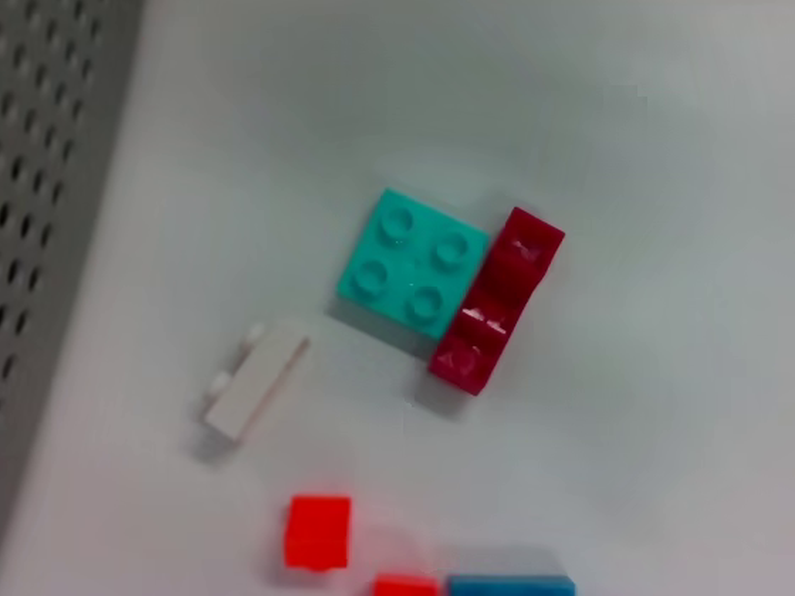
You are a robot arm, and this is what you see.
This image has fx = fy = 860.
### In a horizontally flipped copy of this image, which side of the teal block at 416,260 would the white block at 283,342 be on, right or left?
Right

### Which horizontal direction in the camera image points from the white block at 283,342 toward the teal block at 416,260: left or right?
Right

